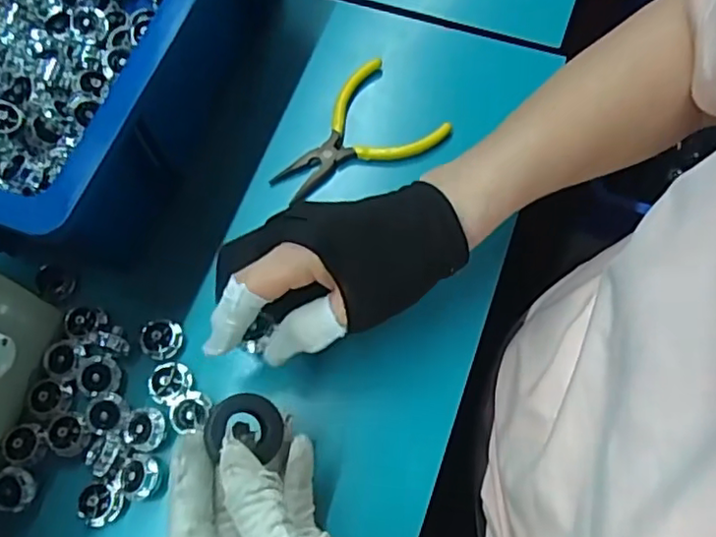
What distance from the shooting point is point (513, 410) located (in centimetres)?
39.7

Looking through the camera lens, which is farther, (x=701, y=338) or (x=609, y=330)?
(x=609, y=330)

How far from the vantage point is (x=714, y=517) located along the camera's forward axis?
219 mm

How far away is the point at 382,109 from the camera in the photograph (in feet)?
1.53

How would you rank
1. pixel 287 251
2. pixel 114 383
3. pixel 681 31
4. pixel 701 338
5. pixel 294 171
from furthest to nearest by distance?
pixel 294 171 > pixel 114 383 > pixel 681 31 > pixel 287 251 > pixel 701 338

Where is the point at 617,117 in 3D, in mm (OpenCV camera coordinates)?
(147, -85, 355)

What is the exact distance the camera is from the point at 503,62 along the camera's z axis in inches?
18.46

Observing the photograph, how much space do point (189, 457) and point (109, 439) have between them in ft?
0.27

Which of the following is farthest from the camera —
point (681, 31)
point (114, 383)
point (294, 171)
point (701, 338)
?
point (294, 171)

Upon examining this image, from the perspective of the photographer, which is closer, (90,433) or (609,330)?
(609,330)

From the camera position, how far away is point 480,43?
47.0 cm

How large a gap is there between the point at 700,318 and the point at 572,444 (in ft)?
0.36

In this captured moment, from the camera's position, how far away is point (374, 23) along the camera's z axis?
48.4 centimetres

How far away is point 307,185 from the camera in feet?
1.43

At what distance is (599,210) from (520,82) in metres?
0.15

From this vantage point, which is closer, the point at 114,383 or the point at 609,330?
the point at 609,330

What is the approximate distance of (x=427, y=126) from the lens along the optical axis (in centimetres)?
46.7

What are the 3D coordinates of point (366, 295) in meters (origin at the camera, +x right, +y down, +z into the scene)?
(0.005, 0.014, 0.333)

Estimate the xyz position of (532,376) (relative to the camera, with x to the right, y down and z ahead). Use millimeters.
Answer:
(108, 67, 387)

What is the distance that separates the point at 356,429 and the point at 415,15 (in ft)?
1.01

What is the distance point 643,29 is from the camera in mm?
355

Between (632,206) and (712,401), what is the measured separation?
33.7cm

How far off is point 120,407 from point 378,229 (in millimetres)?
183
